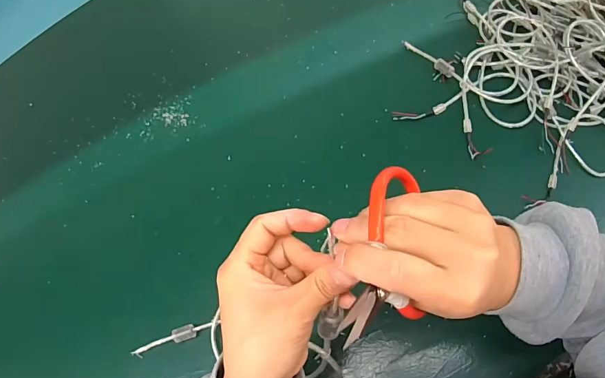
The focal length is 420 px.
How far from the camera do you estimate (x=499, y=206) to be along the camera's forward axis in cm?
43.2

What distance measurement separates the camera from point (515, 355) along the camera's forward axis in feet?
1.21

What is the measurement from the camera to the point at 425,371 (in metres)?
0.38

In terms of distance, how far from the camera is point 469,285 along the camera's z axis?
0.628 ft

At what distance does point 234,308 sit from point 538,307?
0.658 feet

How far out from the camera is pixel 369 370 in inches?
15.40

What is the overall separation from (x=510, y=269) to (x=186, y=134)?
456 millimetres

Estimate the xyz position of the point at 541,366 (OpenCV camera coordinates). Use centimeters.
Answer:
(25.2, 17.2, 35.4)

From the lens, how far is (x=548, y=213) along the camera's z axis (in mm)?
275

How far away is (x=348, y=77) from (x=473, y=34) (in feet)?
0.66

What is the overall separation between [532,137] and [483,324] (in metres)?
0.23

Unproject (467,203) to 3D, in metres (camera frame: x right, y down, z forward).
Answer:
(0.089, 0.007, 0.214)

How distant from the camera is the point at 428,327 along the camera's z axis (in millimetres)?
402

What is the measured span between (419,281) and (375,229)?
0.129 feet

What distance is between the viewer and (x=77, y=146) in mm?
607

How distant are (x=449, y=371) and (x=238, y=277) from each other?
25.9cm

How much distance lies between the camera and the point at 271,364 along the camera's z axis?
0.23 m

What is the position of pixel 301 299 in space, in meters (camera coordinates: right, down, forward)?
(0.000, 0.063, 0.237)
